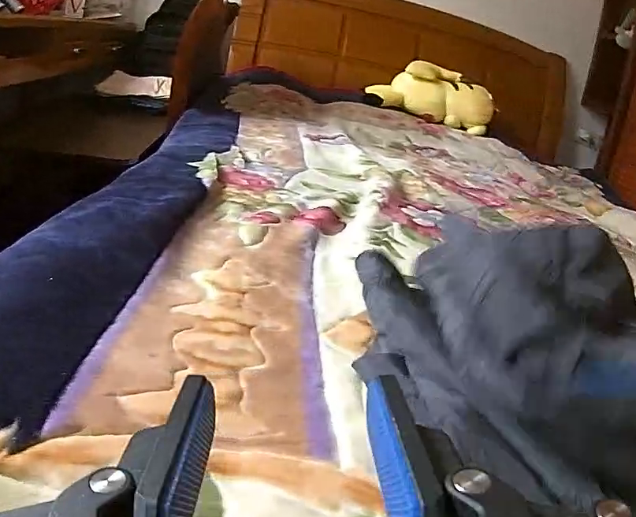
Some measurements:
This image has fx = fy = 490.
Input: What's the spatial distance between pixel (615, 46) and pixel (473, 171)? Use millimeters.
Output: Roughly 1246mm in a straight line.
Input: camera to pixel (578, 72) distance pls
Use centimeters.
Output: I'd say 197.4cm.
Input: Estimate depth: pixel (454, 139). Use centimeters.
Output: Around 157.7cm.
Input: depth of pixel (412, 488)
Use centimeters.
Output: Looks like 7.6cm.
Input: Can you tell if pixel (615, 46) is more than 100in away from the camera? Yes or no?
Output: No
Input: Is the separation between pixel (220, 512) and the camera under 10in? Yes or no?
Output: Yes
